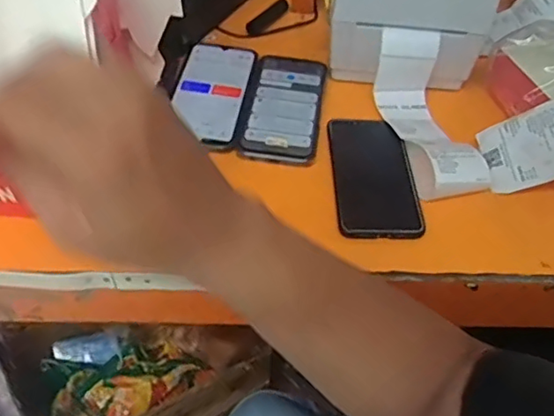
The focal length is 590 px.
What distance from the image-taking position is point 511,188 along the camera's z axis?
572mm

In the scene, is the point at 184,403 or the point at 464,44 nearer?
the point at 464,44

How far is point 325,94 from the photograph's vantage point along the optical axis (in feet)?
2.24

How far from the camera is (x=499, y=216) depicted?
1.850 feet

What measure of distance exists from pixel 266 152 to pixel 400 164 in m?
0.14

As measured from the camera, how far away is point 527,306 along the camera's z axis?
0.56 metres

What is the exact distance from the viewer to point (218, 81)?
0.66 metres

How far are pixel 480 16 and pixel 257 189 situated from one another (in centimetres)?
29.9

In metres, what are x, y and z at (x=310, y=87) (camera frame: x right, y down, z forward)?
(0.038, -0.137, 0.667)

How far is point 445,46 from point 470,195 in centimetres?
17.8

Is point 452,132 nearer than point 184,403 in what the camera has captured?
Yes

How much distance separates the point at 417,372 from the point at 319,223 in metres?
0.24

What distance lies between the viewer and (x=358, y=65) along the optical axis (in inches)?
26.06

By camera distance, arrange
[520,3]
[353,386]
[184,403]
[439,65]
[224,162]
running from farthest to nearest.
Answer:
[184,403], [520,3], [439,65], [224,162], [353,386]

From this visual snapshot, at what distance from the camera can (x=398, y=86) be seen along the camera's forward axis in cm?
64.9

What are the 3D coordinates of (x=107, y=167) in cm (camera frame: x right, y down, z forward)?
(-6.7, -1.6, 23.9)

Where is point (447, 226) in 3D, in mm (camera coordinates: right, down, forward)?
(171, 19, 578)

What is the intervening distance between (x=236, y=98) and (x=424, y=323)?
35.1 cm

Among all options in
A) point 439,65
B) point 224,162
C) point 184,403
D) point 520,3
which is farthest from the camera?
point 184,403

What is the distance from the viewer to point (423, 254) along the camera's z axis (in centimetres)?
57.9

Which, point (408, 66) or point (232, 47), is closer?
point (408, 66)

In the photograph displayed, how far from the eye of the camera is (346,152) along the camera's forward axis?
597mm

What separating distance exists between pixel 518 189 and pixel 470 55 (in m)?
0.17
